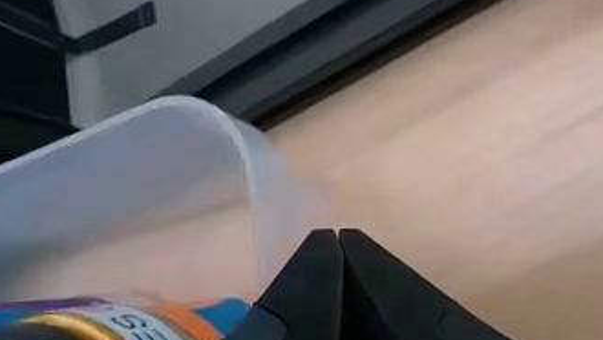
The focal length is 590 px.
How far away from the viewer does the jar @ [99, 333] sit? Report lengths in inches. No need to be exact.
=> 4
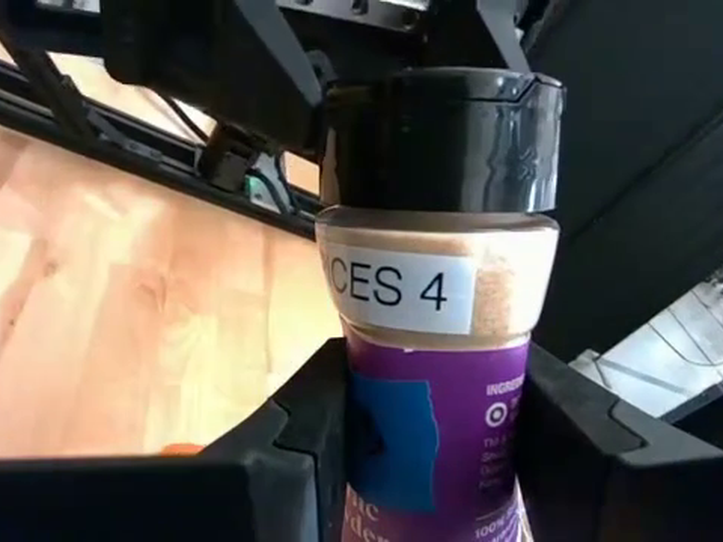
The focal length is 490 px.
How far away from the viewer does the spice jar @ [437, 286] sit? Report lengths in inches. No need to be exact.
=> 3
